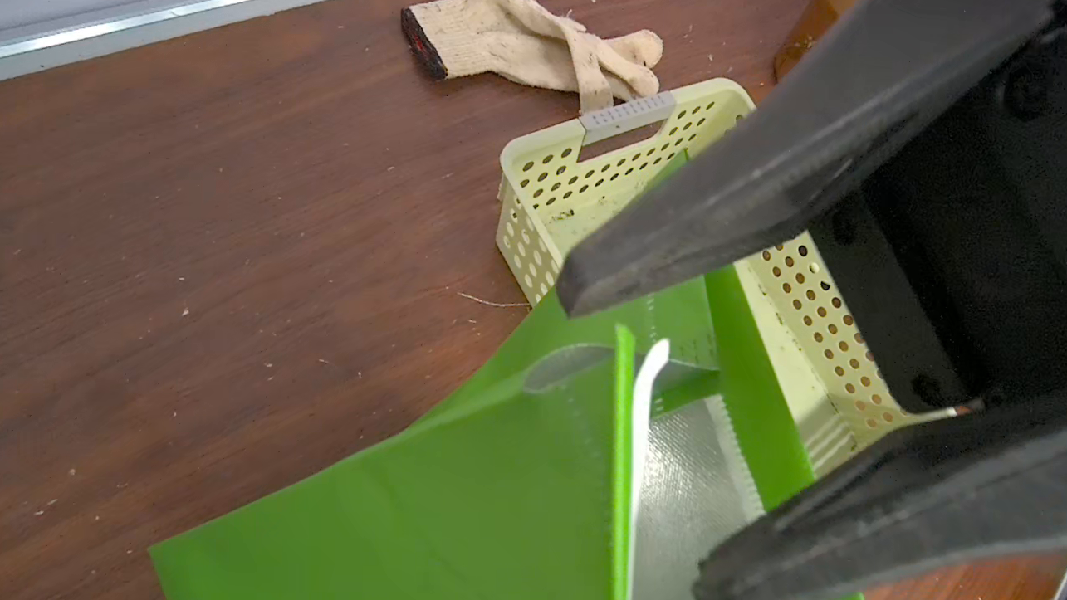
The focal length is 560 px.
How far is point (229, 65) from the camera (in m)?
0.38
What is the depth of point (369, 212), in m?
0.38
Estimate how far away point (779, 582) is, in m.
0.09
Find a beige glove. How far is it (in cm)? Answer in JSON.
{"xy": [487, 28], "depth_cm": 45.5}
